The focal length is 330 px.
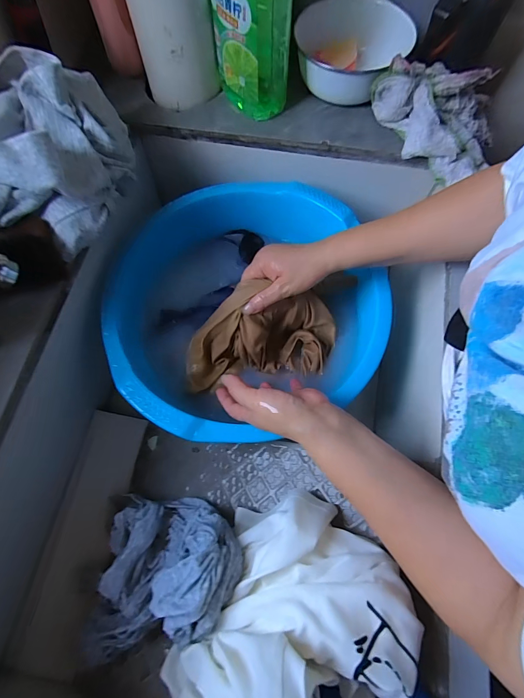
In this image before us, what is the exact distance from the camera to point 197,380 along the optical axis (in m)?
0.458

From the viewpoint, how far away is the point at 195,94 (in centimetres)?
49.3

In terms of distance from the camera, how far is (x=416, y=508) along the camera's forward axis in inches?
10.26

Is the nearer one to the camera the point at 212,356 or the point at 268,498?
the point at 268,498

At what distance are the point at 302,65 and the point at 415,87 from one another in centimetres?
15.0

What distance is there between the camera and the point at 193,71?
467 millimetres

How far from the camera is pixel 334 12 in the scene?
1.644 feet

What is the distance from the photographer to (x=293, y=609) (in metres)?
0.253

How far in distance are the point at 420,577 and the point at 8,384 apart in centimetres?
43.0

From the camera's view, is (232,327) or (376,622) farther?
(232,327)

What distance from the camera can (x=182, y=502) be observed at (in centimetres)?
41.4

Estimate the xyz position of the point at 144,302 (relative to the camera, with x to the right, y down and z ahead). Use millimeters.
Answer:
(-177, -65, 493)

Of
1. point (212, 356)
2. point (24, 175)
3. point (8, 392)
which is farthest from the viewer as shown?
point (212, 356)

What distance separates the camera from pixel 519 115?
63.7 cm

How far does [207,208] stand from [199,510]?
0.419 meters

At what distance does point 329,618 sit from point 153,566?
0.751 feet

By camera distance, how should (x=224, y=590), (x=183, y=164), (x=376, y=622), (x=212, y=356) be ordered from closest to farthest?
(x=376, y=622)
(x=224, y=590)
(x=212, y=356)
(x=183, y=164)

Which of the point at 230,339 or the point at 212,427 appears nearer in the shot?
the point at 212,427

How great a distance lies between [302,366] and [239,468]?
163 millimetres

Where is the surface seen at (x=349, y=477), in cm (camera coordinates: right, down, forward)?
(7.3, 11.2, 28.3)

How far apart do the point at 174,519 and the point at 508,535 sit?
1.126 ft

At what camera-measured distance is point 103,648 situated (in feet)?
1.170

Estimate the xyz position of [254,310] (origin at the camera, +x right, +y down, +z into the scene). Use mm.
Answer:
(-11, -45, 411)
